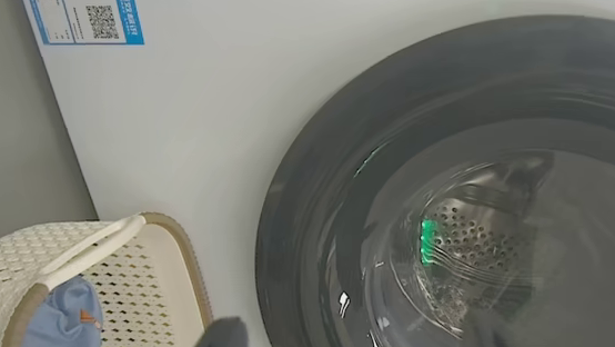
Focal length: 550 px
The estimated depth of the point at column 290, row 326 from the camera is 50 centimetres.
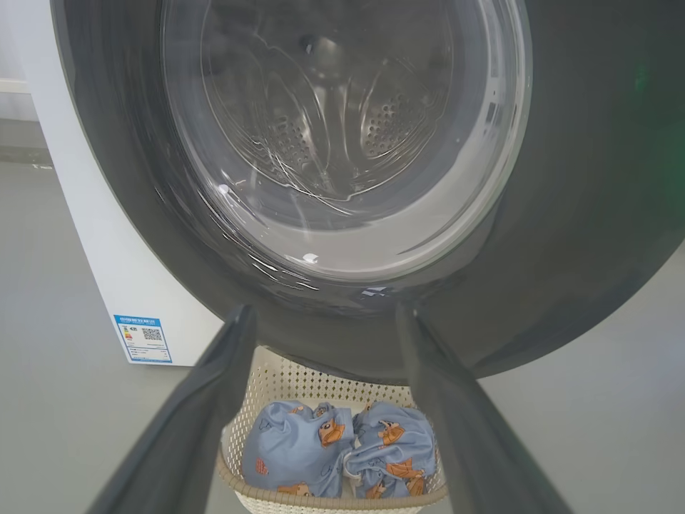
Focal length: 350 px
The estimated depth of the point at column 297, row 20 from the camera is 33 centimetres.
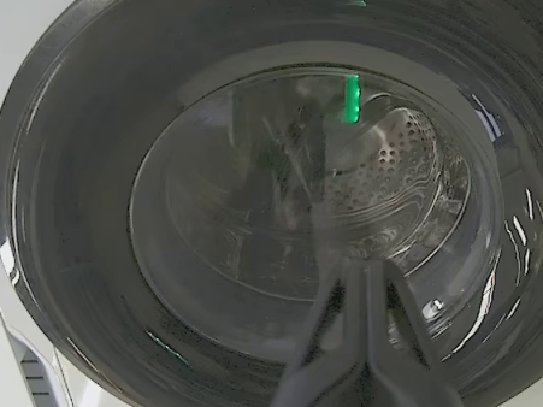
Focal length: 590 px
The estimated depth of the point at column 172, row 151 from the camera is 44 centimetres.
